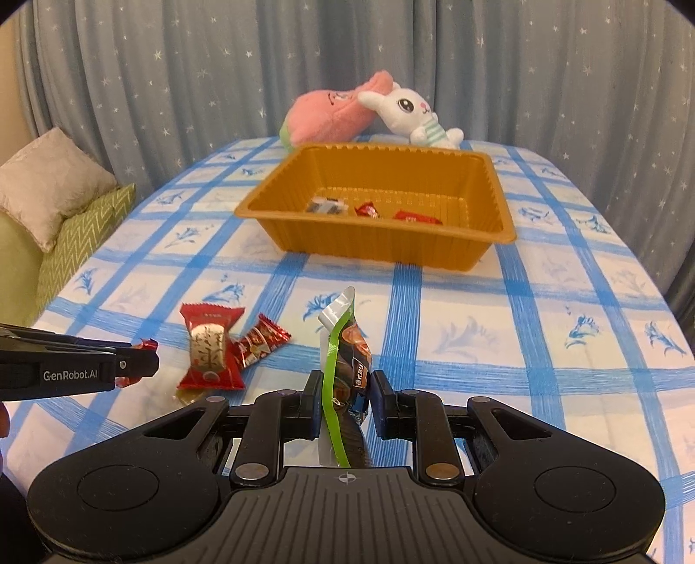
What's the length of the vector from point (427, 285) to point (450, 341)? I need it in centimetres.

Estimated: 6.9 centimetres.

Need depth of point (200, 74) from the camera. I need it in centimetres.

It's 67.7 centimetres away.

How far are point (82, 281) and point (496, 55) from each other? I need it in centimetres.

~93.5 centimetres

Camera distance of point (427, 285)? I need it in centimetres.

Its depth is about 30.1 centimetres.

